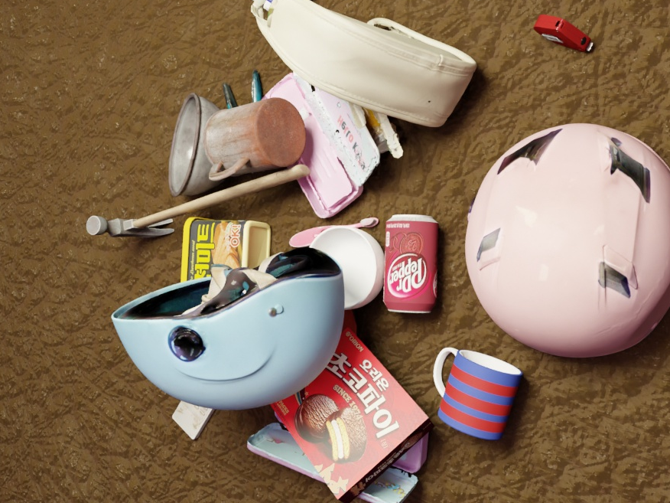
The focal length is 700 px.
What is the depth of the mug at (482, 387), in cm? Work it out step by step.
Opposite edges: (432, 372), (514, 400)
Real size ≈ 9.8 cm
Apparent size = √((514 − 432)² + (400 − 372)²) = 87 px
Distance = focal length × real size / apparent size = 700 × 9.8 / 87 = 78.9 cm
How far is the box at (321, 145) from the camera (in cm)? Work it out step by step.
Opposite edges: (290, 72), (354, 200)
Real size ≈ 18.6 cm
Apparent size = √((354 − 290)² + (200 − 72)²) = 143 px
Distance = focal length × real size / apparent size = 700 × 18.6 / 143 = 91.0 cm
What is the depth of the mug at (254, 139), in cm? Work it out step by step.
Opposite edges: (203, 147), (305, 127)
Real size ≈ 13.1 cm
Apparent size = √((305 − 203)² + (147 − 127)²) = 104 px
Distance = focal length × real size / apparent size = 700 × 13.1 / 104 = 88.2 cm
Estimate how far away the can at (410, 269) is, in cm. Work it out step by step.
Opposite edges: (412, 214), (409, 313)
Real size ≈ 11.9 cm
Apparent size = √((412 − 409)² + (313 − 214)²) = 99 px
Distance = focal length × real size / apparent size = 700 × 11.9 / 99 = 84.1 cm
